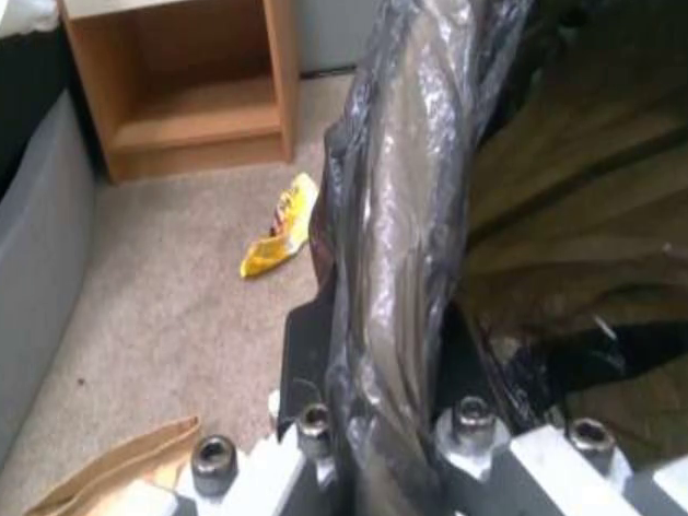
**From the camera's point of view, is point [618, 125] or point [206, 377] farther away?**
Point [206, 377]

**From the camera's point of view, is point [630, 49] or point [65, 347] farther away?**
Point [65, 347]

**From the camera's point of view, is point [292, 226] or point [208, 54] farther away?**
Point [208, 54]

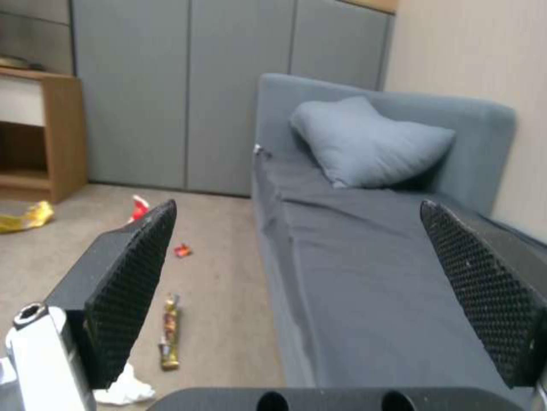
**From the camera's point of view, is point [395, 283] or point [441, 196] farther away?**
Point [441, 196]

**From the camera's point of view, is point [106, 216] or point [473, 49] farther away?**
Point [106, 216]

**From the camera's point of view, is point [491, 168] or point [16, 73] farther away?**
Point [16, 73]

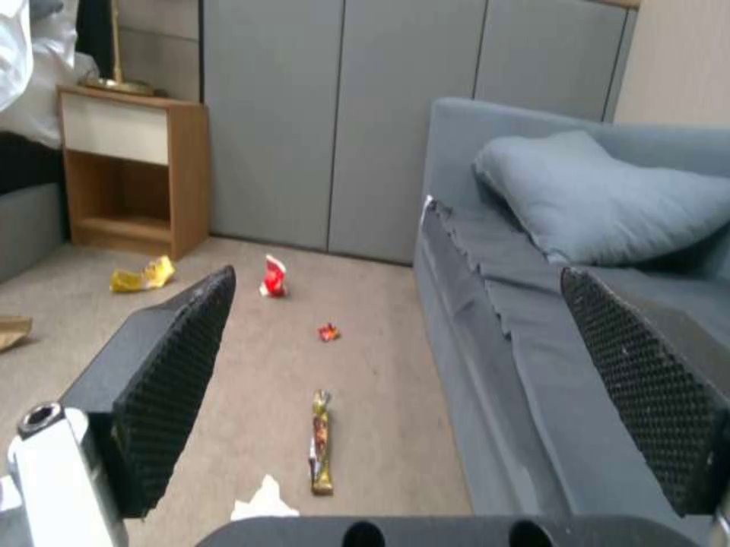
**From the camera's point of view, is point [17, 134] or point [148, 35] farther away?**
Point [148, 35]

